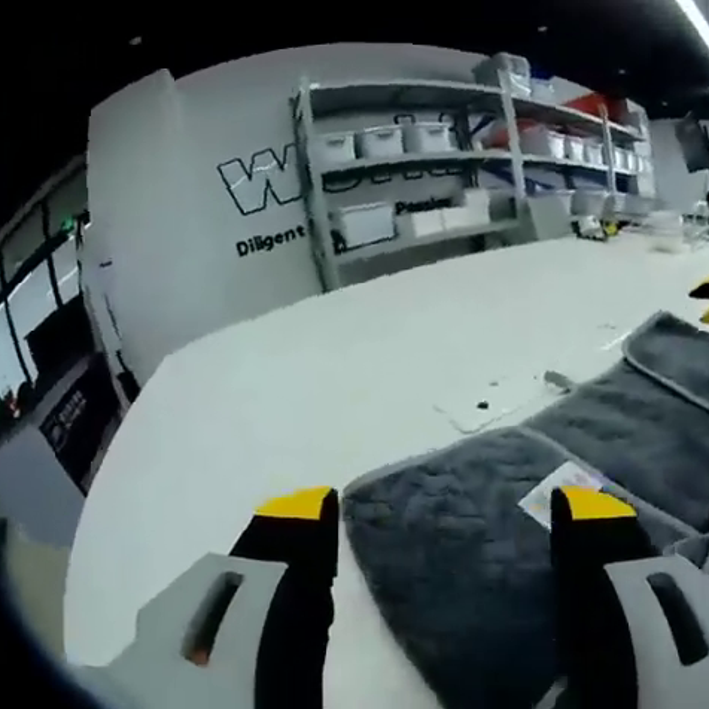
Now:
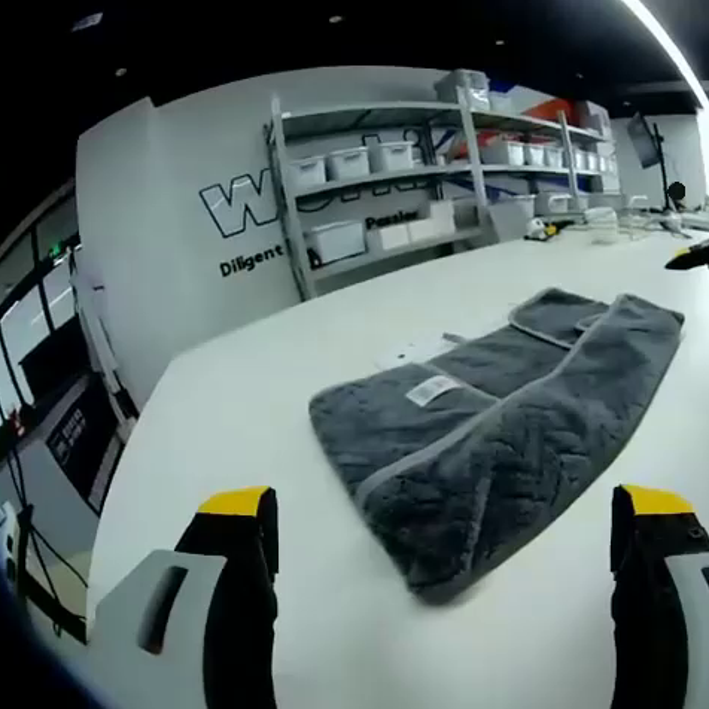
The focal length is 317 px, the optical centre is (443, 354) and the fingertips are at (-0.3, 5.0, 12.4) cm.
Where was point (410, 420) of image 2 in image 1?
[538, 563]
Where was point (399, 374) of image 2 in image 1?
[498, 451]
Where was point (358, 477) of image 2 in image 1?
[462, 686]
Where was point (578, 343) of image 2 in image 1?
out of view
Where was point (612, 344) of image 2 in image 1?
out of view
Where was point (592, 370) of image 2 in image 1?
out of view
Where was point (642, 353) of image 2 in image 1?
out of view
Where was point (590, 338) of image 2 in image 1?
out of view
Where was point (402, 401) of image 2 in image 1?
[515, 515]
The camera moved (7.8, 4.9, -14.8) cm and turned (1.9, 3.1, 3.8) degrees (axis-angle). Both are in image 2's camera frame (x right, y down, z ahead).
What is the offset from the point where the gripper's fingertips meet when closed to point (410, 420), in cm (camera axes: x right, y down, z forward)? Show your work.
Same point in image 1: (538, 563)
Lens distortion: too large to triangulate
Depth ≈ 27.7 cm
Right of the camera = (x − centre x) × depth / focal length = (410 − 443) × 27.7 / 317 = -2.9 cm
Down from the camera = (y − centre y) × depth / focal length = (420 − 354) × 27.7 / 317 = 5.8 cm
From the fingertips = (right, down, depth) − fingertips = (-2.9, 5.8, 27.7) − (-0.3, 5.0, 12.4) = (-2.6, 0.8, 15.3) cm
Between the fingers? no
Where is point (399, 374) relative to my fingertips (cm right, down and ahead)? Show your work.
Same point in image 1: (498, 451)
Lens distortion: small
With the camera's turn undone = (498, 451) rotated by (-1.9, -3.1, -3.8) degrees = (488, 458)
Parallax in x = 488 − 399 = 89 px
Pixels from centre = 488 − 443 = 45 px
Depth = (focal length × move right − pixels from centre × move ahead) / parallax = (317 × 7.8 − 45 × (-14.8)) / 89 = (2472.6 − (-666)) / 89 = 3138.6 / 89 = 35.3 cm
Right of the camera = (x − centre x) × depth / focal length = (399 − 443) × 35.3 / 317 = -4.9 cm
Down from the camera = (y − centre y) × depth / focal length = (374 − 354) × 35.3 / 317 = 2.2 cm
From the fingertips = (right, down, depth) − fingertips = (-4.9, 2.2, 35.3) − (-0.3, 5.0, 12.4) = (-4.6, -2.8, 22.9) cm
Between the fingers? no
